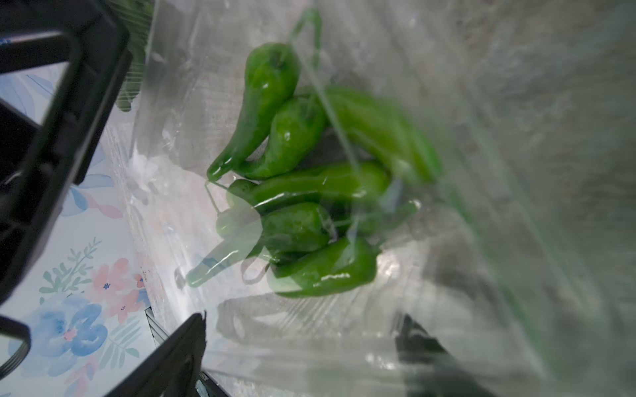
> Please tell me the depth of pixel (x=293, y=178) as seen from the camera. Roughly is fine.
11 cm
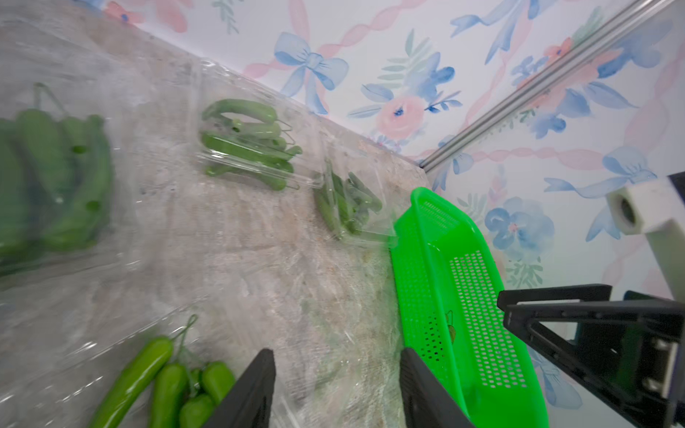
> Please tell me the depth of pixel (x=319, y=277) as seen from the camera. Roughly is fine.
34 cm
